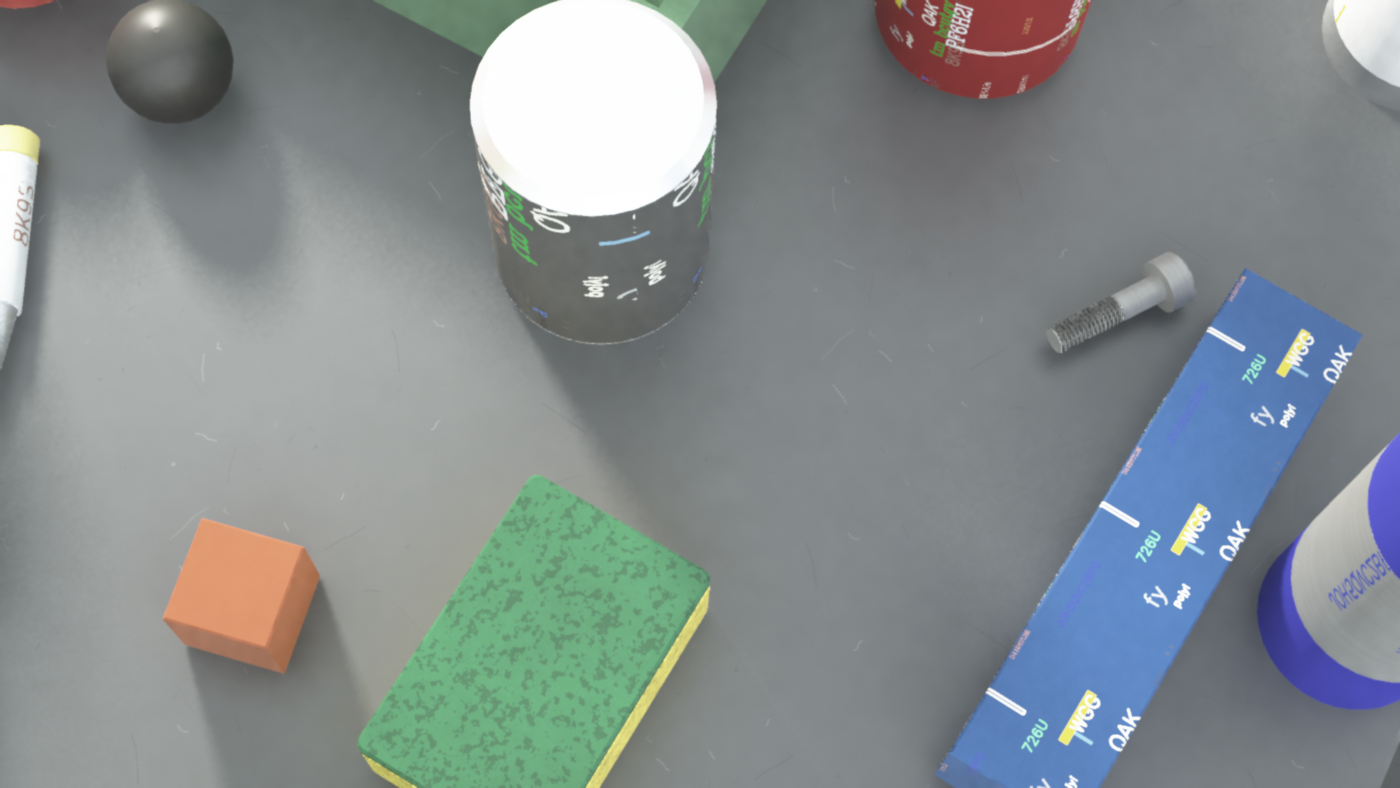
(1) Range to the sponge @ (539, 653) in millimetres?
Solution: 644
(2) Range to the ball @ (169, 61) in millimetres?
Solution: 710
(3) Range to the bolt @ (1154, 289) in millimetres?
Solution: 715
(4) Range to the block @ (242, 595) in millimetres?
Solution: 651
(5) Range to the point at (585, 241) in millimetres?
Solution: 637
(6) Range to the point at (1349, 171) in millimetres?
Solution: 748
